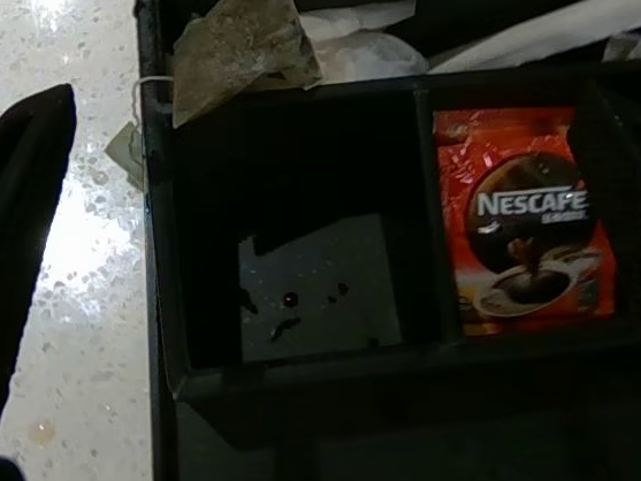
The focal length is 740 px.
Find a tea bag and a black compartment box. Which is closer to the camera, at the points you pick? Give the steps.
Tea bag: pixel (242, 51), depth ≈ 20.2 cm
Black compartment box: pixel (297, 258), depth ≈ 27.2 cm
Compare the depths: 20.2 < 27.2
Closer: tea bag
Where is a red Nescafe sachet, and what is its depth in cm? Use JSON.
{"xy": [527, 237], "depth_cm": 24.5}
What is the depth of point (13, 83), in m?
0.30
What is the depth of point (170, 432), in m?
0.26
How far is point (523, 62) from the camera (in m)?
0.24
